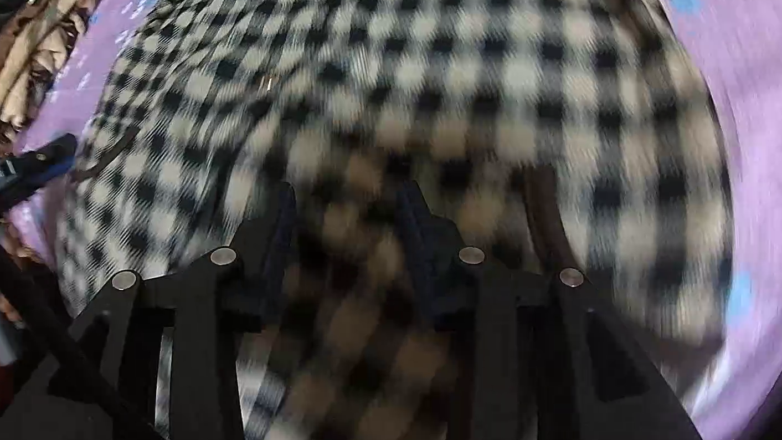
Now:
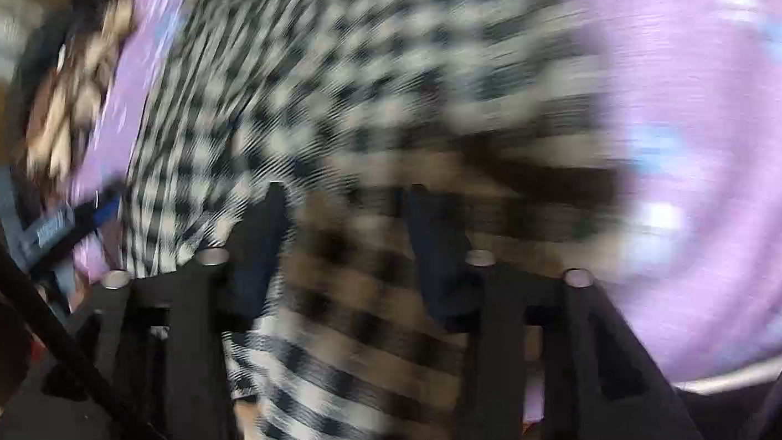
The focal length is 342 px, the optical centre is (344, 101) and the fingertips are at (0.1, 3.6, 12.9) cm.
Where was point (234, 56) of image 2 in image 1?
[235, 41]
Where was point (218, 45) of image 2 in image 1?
[213, 20]
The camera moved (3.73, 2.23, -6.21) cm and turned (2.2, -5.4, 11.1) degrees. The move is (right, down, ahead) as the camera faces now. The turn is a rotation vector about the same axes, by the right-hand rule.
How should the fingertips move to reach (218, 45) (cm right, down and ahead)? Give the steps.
Match in image 1: (213, 20)
Lens distortion: small
With the camera's turn undone = (213, 20) rotated by (-2.2, 5.4, -11.1) degrees = (238, 59)
Parallax in x = 238 − 218 = 20 px
Pixels from centre = 238 − 344 = -106 px
Depth = (focal length × move right − pixels from centre × move ahead) ÷ parallax = (342 × 3.73 − (-106) × (-6.21)) ÷ 20 = (1275.66 − 658.26) ÷ 20 = 617.4 ÷ 20 = 30.9 cm
Right of the camera ≈ -12.1 cm
Down from the camera ≈ -5.4 cm
From the fingertips = (right, down, depth) − fingertips = (-12.1, -5.4, 30.9) − (0.1, 3.6, 12.9) = (-12.2, -9.0, 18.0) cm
Would closing now pinch that exact spot? no
